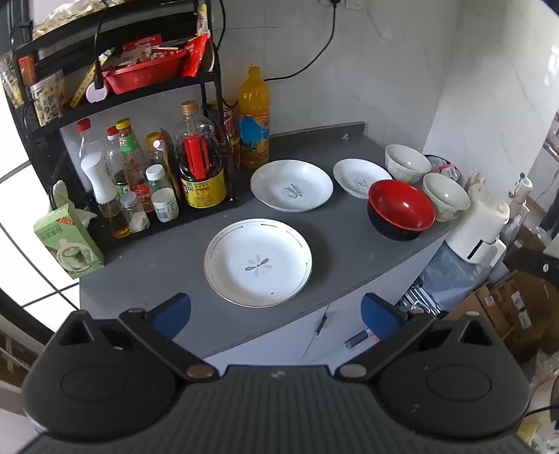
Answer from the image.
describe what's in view A dark kitchen counter holds plates, bowls and a black rack of bottles and seasonings, with black gripper fingers in the foreground.
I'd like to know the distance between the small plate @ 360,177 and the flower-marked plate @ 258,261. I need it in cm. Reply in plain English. ~39.6 centimeters
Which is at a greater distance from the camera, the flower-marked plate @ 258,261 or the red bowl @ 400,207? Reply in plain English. The red bowl lies farther out.
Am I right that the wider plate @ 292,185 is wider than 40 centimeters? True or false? False
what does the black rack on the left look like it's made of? black-painted metal
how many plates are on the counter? three
